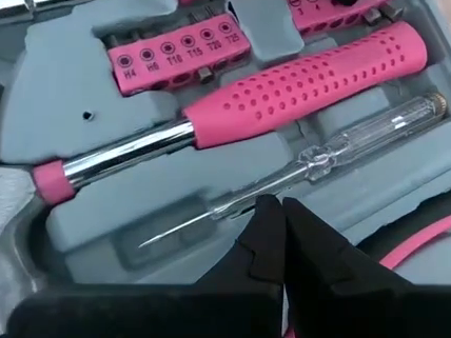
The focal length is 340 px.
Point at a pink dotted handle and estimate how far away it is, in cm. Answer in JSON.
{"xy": [270, 99], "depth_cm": 11.9}
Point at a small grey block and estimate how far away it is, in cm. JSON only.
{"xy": [258, 5], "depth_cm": 12.9}
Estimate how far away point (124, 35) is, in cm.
12.2
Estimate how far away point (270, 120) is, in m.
0.12
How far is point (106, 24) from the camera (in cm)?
11.7
